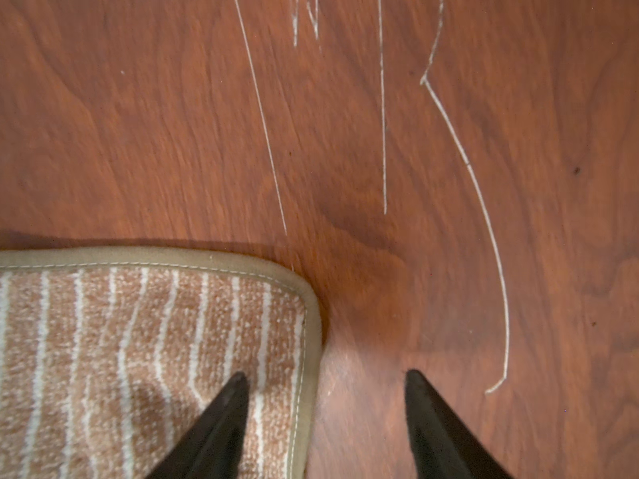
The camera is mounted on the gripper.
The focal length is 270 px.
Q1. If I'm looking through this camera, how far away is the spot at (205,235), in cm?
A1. 11.0

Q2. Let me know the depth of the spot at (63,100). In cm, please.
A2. 10.8

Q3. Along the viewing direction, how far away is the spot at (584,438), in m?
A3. 0.105

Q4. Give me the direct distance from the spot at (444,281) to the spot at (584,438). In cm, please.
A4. 8.5

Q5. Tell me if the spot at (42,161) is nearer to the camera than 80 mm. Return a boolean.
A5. False

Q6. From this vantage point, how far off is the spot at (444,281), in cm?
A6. 10.2

